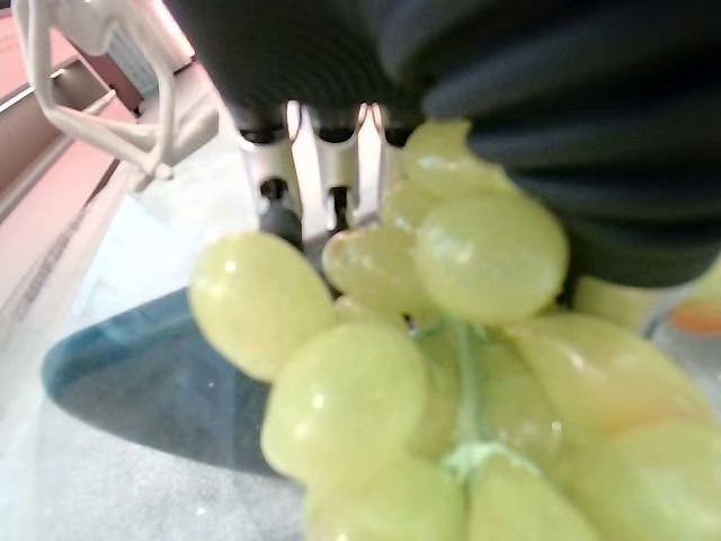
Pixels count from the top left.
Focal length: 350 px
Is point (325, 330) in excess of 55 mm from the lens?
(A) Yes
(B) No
(A)
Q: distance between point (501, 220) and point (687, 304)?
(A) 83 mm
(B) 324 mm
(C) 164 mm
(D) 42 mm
(A)
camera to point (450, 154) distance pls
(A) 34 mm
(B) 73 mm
(B)
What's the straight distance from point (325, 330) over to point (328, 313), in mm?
4 mm
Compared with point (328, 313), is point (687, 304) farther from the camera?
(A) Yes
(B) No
(A)
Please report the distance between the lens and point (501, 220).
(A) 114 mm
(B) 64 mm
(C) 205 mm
(B)
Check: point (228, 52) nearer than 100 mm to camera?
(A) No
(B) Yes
(B)
